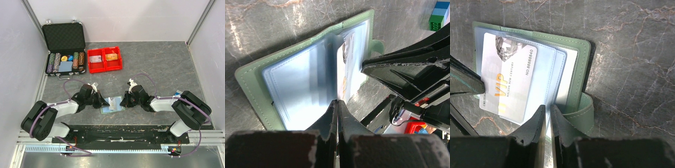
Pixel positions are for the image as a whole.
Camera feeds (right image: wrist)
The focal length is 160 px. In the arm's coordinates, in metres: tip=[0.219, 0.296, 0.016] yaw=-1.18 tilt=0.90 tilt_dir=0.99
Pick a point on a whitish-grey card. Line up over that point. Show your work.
Whitish-grey card: pixel (507, 80)
Spot straight below the gripper: (553, 105)
Offset right in the image ≈ -0.043 m
Offset up in the image ≈ 0.025 m
Image right, in the arm's axes = (cos(yaw), sin(yaw)) = (cos(-1.18), sin(-1.18)) = (0.381, -0.925)
Image up, in the arm's axes = (-sin(yaw), cos(yaw)) = (0.925, 0.381)
Move = offset right * image right + offset up * image up = -0.043 * (0.381, -0.925) + 0.025 * (0.925, 0.381) = (0.007, 0.049) m
Goal = tip + move = (0.219, 0.296) + (0.007, 0.049) = (0.226, 0.345) m
Distance to move = sqrt(0.007^2 + 0.049^2) = 0.049 m
Lined up before the move (within 0.02 m)? 0.049 >= 0.02, so no
